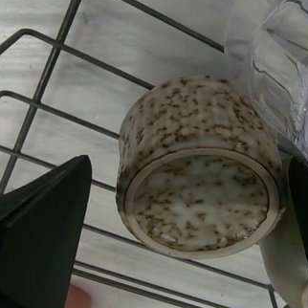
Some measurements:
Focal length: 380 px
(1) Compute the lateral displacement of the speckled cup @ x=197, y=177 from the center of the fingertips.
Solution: 0.4cm right
